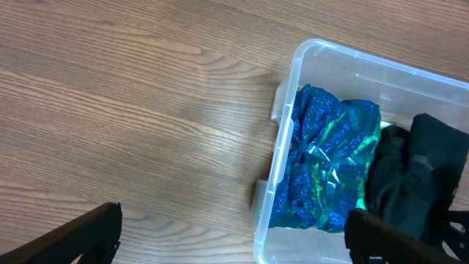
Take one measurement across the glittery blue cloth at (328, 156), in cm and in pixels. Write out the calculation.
Physical size ~ 18.7 cm
Endpoints: (314, 226), (341, 101)
Size in the image = sqrt((341 - 314)**2 + (226 - 101)**2) = 128 px
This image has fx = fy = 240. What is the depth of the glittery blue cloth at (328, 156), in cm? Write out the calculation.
Depth = focal length * physical size / size in the image = 240 * 18.7 / 128 = 35.1 cm
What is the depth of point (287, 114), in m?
0.28
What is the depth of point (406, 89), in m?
0.34
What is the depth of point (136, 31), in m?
0.39
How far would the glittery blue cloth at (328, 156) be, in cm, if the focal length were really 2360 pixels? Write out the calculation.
Depth = focal length * physical size / size in the image = 2360 * 18.7 / 128 = 344.8 cm
